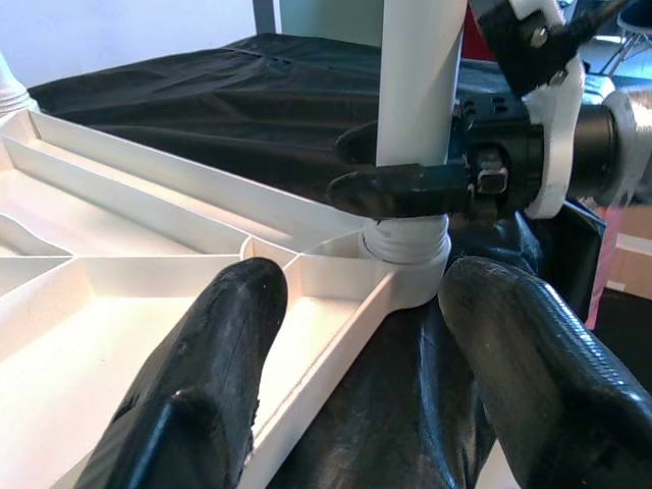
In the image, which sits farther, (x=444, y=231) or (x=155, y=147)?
(x=155, y=147)

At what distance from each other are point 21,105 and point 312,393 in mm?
405

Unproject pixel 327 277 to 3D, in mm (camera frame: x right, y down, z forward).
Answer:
(-2, 18, 232)

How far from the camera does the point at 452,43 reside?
0.612 ft

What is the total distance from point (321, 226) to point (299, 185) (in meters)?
0.092

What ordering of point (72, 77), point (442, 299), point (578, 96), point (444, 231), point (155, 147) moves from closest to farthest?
point (442, 299)
point (578, 96)
point (444, 231)
point (155, 147)
point (72, 77)

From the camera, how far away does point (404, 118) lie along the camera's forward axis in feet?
0.672

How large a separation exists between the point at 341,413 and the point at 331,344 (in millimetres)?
35

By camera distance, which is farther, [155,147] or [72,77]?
[72,77]

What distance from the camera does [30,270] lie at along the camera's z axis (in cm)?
22.9

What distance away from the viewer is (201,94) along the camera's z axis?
1.659 ft

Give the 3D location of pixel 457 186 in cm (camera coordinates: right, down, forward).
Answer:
(6.0, -2.8, 19.6)

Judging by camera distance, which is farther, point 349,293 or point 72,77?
point 72,77

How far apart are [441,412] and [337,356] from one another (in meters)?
0.055

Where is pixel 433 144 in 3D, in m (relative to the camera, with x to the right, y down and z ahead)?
(0.052, -0.051, 0.209)

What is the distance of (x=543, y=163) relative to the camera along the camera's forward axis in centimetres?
18.9

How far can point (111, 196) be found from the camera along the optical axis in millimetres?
307

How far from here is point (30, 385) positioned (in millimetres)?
191

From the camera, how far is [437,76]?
19.3 centimetres

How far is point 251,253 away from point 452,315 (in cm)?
18.2

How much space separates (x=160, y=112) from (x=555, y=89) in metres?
0.408

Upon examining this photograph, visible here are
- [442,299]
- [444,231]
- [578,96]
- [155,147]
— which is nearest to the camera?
[442,299]

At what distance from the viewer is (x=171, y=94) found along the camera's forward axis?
531 millimetres
